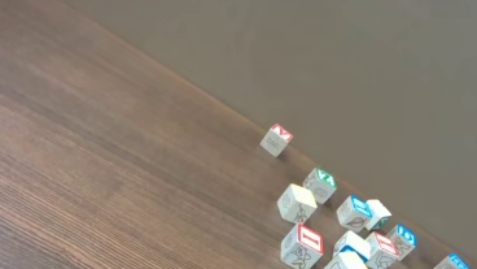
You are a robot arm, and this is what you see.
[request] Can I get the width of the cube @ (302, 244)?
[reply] Something like 0.036 m.
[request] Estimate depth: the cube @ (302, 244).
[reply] 0.402 m, roughly.
